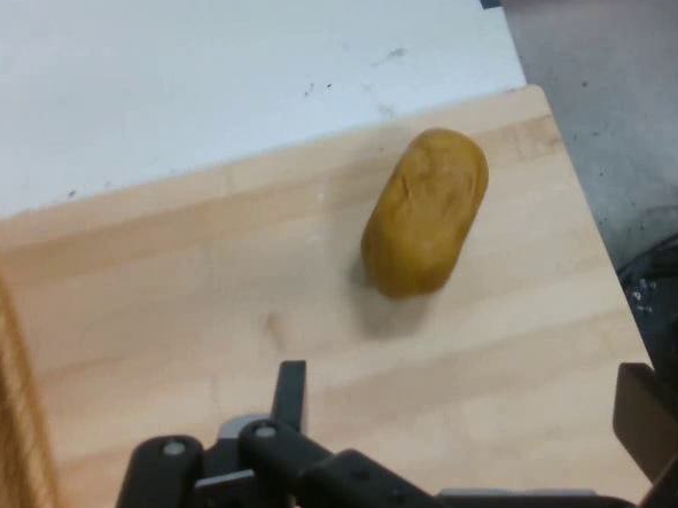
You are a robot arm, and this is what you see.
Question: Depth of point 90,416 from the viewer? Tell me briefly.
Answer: Approximately 0.368 m.

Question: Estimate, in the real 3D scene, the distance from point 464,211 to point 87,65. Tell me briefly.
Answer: About 0.253 m apart.

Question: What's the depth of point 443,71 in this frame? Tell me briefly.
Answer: Its depth is about 0.433 m.

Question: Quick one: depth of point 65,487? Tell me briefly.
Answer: 0.358 m from the camera.

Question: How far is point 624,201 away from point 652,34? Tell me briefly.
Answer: It's about 0.318 m.

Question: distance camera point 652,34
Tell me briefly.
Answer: Close to 1.226 m.

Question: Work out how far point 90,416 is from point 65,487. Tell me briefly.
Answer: I get 0.036 m.

